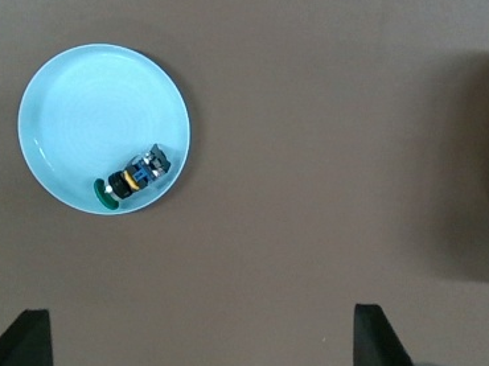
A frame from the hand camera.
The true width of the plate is 7 inches.
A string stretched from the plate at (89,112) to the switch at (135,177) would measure 4 inches.
